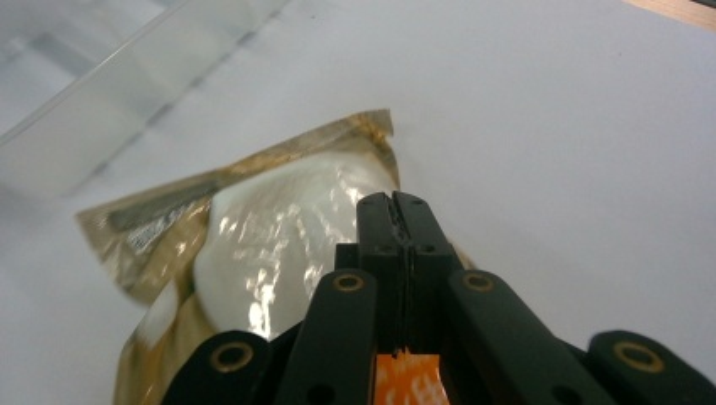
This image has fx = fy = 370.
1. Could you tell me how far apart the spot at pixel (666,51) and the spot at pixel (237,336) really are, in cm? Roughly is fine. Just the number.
28
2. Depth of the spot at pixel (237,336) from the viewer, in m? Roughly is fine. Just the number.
0.06
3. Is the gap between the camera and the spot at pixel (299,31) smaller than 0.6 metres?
Yes
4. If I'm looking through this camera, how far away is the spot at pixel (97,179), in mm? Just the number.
197
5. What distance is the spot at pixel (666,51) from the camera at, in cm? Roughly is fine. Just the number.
22
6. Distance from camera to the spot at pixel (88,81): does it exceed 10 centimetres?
Yes
